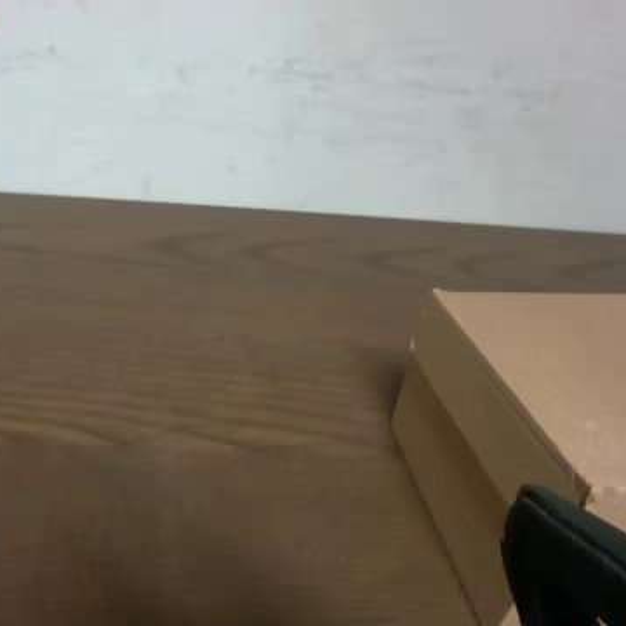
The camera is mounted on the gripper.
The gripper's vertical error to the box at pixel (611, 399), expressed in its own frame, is 5.8 cm down.
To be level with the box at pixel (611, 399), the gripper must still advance 11.8 cm.
